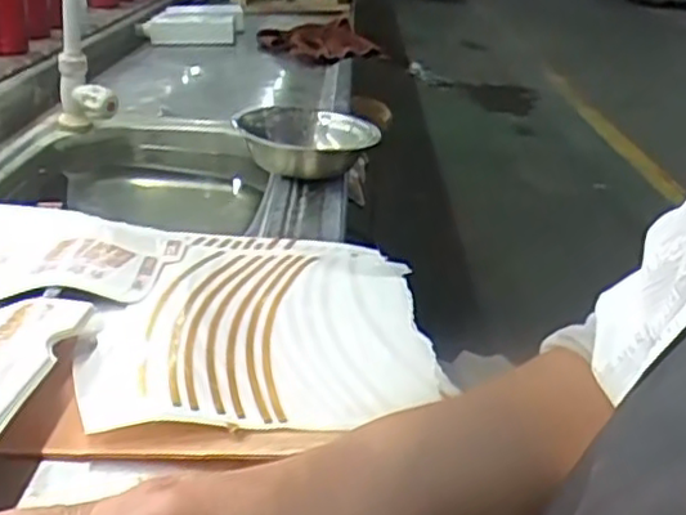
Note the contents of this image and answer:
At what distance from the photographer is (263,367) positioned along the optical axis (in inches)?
20.03

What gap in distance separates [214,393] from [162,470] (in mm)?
56

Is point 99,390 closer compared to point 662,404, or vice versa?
point 662,404

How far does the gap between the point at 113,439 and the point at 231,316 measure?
14.6cm

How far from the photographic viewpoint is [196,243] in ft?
2.236

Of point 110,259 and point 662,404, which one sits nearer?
point 662,404

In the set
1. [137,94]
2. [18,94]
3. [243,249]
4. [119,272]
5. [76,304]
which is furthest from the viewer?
[137,94]

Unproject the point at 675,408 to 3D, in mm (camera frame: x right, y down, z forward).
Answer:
(95, 43, 229)

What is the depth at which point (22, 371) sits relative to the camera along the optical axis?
0.452 m

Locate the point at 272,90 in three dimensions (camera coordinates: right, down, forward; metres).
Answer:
(-0.156, -0.367, 1.732)

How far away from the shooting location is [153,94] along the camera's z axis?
1.412 m

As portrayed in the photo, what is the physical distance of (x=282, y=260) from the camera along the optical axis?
0.666 m

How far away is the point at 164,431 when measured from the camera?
44.3cm

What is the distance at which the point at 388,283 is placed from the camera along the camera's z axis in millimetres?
631

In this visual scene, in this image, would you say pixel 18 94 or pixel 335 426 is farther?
pixel 18 94

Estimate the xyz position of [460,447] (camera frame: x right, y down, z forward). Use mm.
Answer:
(41, 66, 277)

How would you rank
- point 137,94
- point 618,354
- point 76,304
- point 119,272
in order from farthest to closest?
point 137,94 > point 119,272 > point 76,304 > point 618,354

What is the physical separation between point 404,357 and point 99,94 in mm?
633

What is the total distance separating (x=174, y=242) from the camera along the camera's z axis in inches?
26.33

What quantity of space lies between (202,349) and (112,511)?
0.303 metres

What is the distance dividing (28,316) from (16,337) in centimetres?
3.2

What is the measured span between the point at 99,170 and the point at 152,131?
0.301 feet

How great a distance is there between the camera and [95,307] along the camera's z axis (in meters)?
0.555
